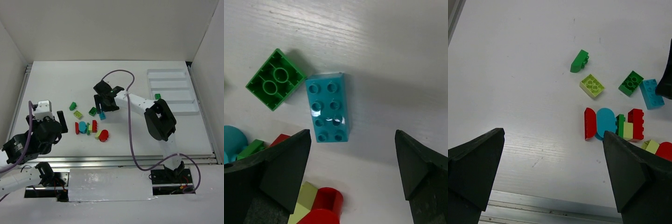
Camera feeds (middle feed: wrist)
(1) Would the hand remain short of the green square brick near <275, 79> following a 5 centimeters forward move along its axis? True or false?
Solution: false
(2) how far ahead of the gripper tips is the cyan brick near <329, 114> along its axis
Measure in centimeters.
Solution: 2.2 centimeters
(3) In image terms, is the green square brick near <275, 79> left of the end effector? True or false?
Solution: true
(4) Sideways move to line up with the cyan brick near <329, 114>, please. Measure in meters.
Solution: left: 0.021 meters
